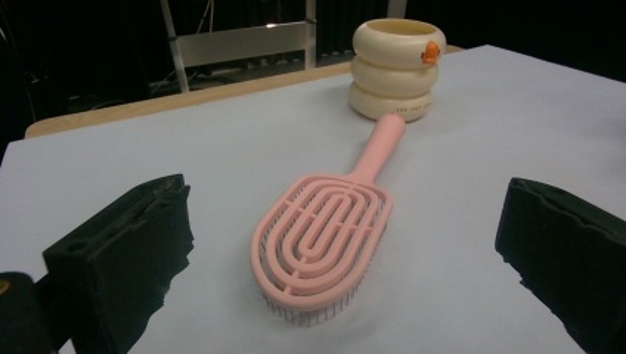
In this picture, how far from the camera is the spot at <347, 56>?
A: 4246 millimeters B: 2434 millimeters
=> B
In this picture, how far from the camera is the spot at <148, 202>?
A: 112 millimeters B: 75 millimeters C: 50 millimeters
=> B
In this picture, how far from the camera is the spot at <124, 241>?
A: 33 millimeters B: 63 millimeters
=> B
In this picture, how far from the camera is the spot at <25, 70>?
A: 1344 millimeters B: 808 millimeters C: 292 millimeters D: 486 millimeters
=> A
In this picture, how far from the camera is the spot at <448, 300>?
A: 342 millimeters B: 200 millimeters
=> B
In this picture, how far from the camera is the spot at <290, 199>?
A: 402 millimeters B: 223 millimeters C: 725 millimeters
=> B
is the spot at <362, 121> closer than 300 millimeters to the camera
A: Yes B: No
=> B
